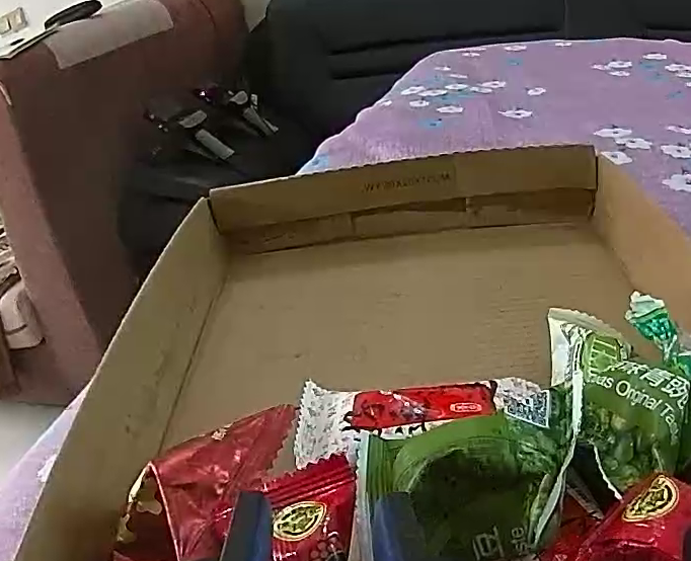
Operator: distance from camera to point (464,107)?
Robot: 0.500 metres
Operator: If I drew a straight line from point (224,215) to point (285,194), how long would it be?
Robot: 0.032 metres
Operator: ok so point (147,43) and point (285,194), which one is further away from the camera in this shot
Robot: Point (147,43)
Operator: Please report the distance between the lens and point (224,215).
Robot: 0.311 metres
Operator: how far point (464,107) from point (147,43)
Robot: 1.144 metres
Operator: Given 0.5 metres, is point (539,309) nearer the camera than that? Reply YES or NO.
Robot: YES
